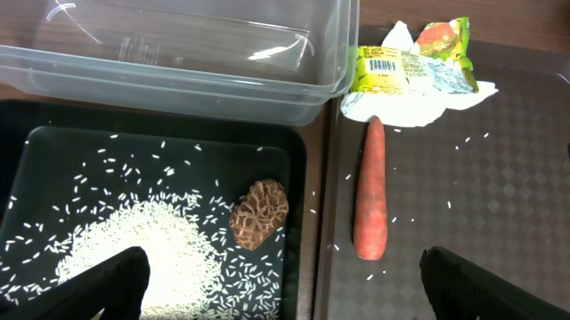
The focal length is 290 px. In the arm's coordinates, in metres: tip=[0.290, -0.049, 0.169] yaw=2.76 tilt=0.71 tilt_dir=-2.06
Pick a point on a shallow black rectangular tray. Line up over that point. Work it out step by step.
Shallow black rectangular tray: pixel (258, 164)
Going straight down, the gripper lands at: (266, 243)
Offset right in the picture ≈ -0.010 m
Offset up in the picture ≈ 0.073 m
Picture right, in the arm's axes = (cos(yaw), sin(yaw)) = (cos(2.76), sin(2.76)) = (-0.928, 0.372)
Picture up, in the arm's axes = (-sin(yaw), cos(yaw)) = (-0.372, -0.928)
Move = offset right × picture right + offset up × picture up = -0.010 × (-0.928, 0.372) + 0.073 × (-0.372, -0.928) = (-0.018, -0.071) m
Target = tip + move = (0.290, -0.049) + (-0.018, -0.071) = (0.272, -0.120) m
Length of the move = √((-0.018)² + (-0.071)²) = 0.073 m
Lined up already (within 0.02 m)? 0.073 ≥ 0.02, so no
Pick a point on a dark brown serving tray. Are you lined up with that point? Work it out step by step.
Dark brown serving tray: pixel (499, 178)
Going straight down, the gripper lands at: (266, 243)
Offset right in the picture ≈ 0.238 m
Offset up in the picture ≈ 0.067 m
Picture right, in the arm's axes = (cos(yaw), sin(yaw)) = (cos(2.76), sin(2.76)) = (-0.928, 0.372)
Picture up, in the arm's axes = (-sin(yaw), cos(yaw)) = (-0.372, -0.928)
Move = offset right × picture right + offset up × picture up = 0.238 × (-0.928, 0.372) + 0.067 × (-0.372, -0.928) = (-0.246, 0.026) m
Target = tip + move = (0.290, -0.049) + (-0.246, 0.026) = (0.044, -0.023) m
Length of the move = √((-0.246)² + 0.026²) = 0.247 m
Lined up (within 0.02 m)? 0.247 ≥ 0.02, so no
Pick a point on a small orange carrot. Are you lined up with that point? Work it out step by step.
Small orange carrot: pixel (371, 192)
Going straight down, the gripper lands at: (266, 243)
Offset right in the picture ≈ 0.092 m
Offset up in the picture ≈ 0.045 m
Picture right, in the arm's axes = (cos(yaw), sin(yaw)) = (cos(2.76), sin(2.76)) = (-0.928, 0.372)
Picture up, in the arm's axes = (-sin(yaw), cos(yaw)) = (-0.372, -0.928)
Move = offset right × picture right + offset up × picture up = 0.092 × (-0.928, 0.372) + 0.045 × (-0.372, -0.928) = (-0.102, -0.008) m
Target = tip + move = (0.290, -0.049) + (-0.102, -0.008) = (0.188, -0.057) m
Length of the move = √((-0.102)² + (-0.008)²) = 0.102 m
Lined up (within 0.02 m)? 0.102 ≥ 0.02, so no
